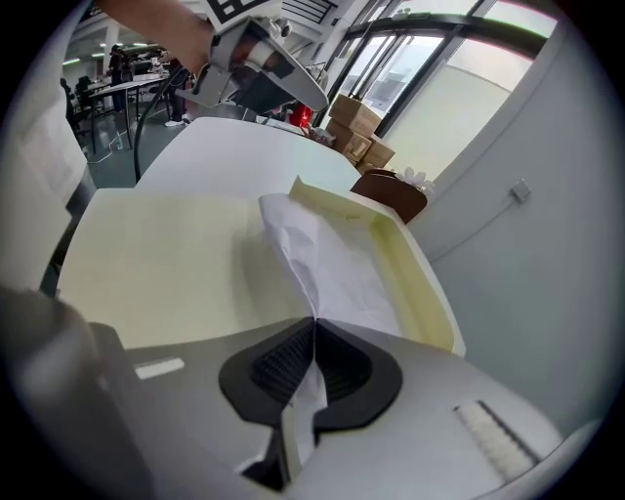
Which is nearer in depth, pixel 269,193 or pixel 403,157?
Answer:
pixel 269,193
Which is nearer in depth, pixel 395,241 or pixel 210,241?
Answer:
pixel 210,241
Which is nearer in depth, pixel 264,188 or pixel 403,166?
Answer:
pixel 264,188
